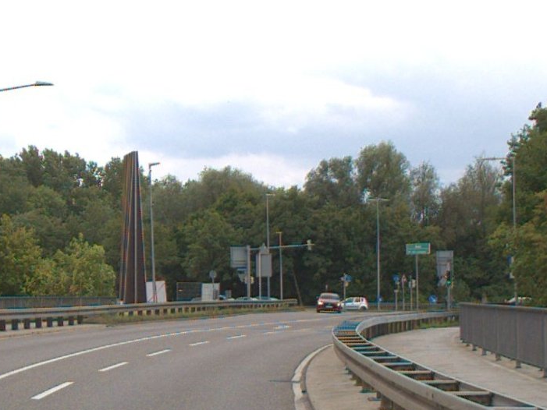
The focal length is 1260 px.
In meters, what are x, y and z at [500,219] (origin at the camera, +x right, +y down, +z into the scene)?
(13.28, 0.89, 76.77)

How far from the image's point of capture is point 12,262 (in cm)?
6028

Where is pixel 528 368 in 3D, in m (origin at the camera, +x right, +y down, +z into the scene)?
(4.01, 2.49, 20.53)

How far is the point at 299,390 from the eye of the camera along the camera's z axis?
61.7 feet

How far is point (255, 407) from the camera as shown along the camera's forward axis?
1633 centimetres

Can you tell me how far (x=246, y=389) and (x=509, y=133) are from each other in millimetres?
57813

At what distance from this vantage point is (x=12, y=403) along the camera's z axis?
50.8 ft

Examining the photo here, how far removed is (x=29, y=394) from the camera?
55.2 ft

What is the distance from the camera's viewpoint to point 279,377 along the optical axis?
866 inches

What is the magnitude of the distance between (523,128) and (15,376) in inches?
2311

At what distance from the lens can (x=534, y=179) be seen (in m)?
68.8

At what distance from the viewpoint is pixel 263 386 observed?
2015cm

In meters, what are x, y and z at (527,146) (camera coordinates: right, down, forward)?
(14.30, -3.15, 74.71)

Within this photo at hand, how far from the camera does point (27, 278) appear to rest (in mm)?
60735
